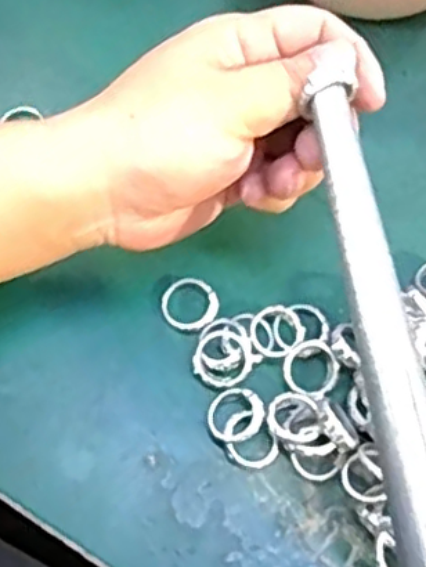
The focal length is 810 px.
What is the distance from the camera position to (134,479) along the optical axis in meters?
0.310

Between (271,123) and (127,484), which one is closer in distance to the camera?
(271,123)

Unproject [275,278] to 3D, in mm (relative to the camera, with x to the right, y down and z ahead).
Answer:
(27, -2, 346)

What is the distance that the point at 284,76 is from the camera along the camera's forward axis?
0.900ft

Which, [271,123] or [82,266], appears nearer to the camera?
[271,123]

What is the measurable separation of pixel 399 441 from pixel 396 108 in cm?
18.6

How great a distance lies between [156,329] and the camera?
1.090ft

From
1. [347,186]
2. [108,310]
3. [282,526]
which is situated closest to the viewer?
[347,186]

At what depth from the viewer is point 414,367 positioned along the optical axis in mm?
260

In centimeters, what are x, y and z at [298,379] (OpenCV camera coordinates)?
(3.4, 3.8, 32.6)

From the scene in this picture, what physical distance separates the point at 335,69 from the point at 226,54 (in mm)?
38

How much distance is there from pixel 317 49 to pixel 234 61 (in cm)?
3.2

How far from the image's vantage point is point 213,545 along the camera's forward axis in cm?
30.3

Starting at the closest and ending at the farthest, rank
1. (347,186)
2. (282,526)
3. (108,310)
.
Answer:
(347,186)
(282,526)
(108,310)

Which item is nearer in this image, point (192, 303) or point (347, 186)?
point (347, 186)

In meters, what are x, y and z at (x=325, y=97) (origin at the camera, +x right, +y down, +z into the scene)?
(0.038, -0.063, 0.272)

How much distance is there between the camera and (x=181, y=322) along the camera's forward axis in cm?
33.1

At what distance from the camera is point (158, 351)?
330 mm

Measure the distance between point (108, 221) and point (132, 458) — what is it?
94 mm

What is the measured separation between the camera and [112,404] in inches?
12.66

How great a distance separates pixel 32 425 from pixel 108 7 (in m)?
0.212

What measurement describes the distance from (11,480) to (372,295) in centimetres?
15.2

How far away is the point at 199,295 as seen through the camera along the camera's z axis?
1.096 feet
